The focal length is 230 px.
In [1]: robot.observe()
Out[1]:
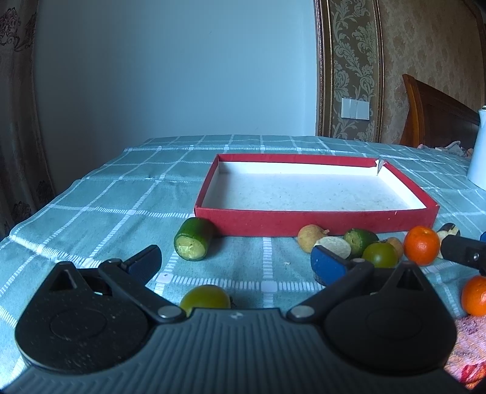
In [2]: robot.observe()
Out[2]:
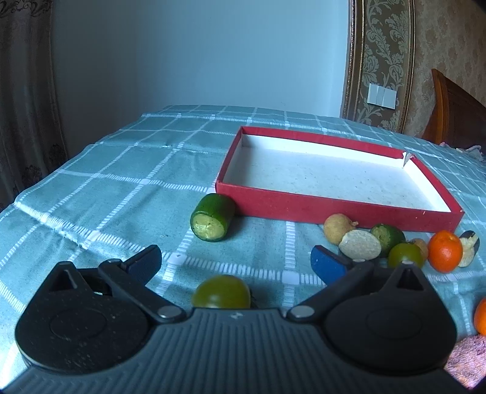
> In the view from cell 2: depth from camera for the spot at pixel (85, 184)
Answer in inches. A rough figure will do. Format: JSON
{"value_in": 10}
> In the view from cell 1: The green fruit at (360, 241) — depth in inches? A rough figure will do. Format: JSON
{"value_in": 7}
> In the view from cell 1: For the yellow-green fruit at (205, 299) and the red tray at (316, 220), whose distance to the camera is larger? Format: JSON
{"value": "red tray"}
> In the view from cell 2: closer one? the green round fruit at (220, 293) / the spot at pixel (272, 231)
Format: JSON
{"value": "green round fruit at (220, 293)"}
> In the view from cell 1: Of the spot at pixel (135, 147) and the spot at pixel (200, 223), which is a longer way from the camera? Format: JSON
{"value": "spot at pixel (135, 147)"}
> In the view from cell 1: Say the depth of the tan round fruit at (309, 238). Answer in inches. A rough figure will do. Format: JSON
{"value_in": 8}
